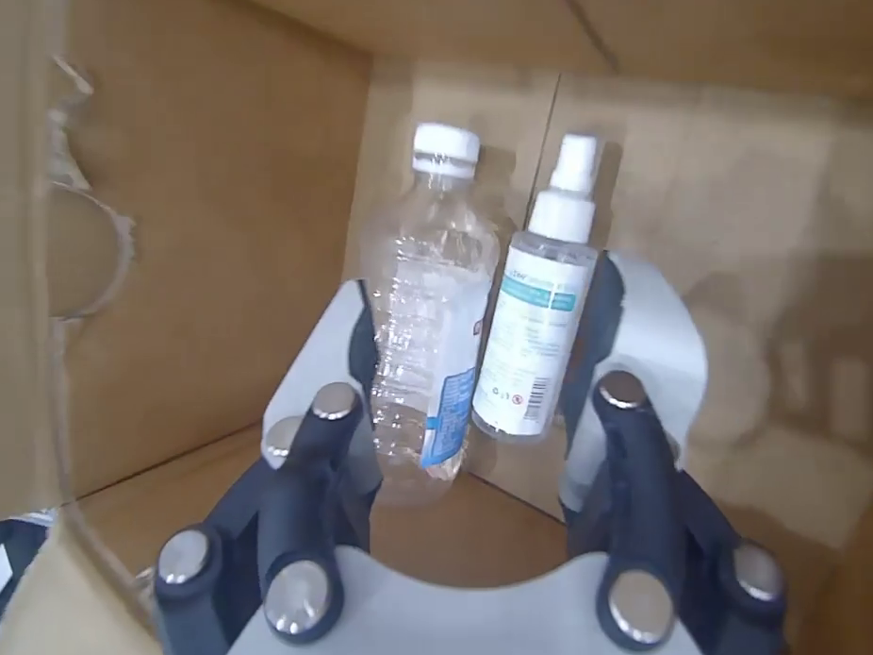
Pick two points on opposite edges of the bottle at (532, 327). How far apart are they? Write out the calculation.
Actual size ≈ 13.8 cm
Opposite edges: (501, 440), (585, 135)
Size in pixels = √((585 − 501)² + (440 − 135)²) = 316 px
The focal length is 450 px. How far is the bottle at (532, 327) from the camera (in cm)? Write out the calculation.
Distance from the camera = focal length × actual size / size in pixels = 450 × 13.8 / 316 = 19.7 cm
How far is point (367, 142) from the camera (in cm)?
26.3
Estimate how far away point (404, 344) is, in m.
0.203
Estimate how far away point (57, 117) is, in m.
0.148
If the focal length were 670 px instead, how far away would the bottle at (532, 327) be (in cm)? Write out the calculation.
Distance from the camera = focal length × actual size / size in pixels = 670 × 13.8 / 316 = 29.3 cm
